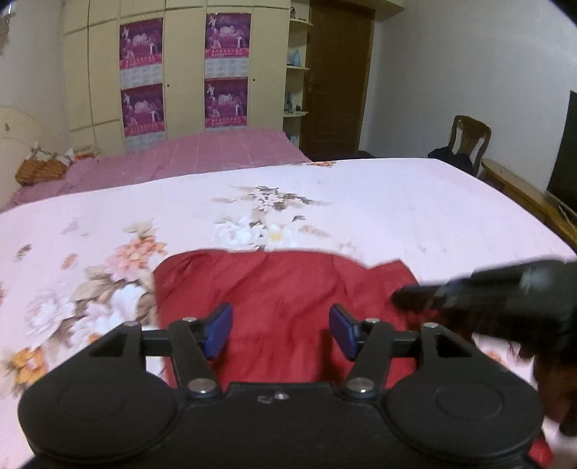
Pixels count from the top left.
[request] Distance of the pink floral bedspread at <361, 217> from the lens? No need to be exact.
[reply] 0.45 meters.
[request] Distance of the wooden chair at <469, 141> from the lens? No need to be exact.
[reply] 1.79 meters.
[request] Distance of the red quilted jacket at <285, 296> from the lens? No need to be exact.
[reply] 0.19 meters.
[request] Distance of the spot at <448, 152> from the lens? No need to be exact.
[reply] 1.89 meters.
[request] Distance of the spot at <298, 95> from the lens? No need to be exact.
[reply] 2.67 meters.
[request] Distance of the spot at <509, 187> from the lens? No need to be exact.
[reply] 1.26 meters.
